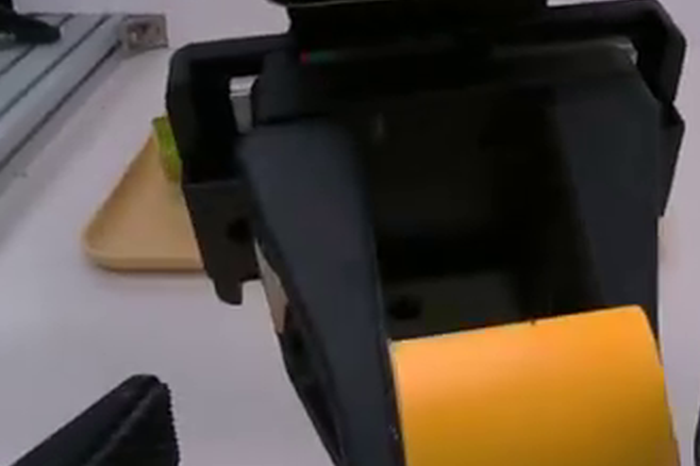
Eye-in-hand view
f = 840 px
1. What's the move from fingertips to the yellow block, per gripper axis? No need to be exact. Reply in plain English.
For the tool tip to get to the yellow block, move it 12 mm to the right, 3 mm down and 2 mm forward.
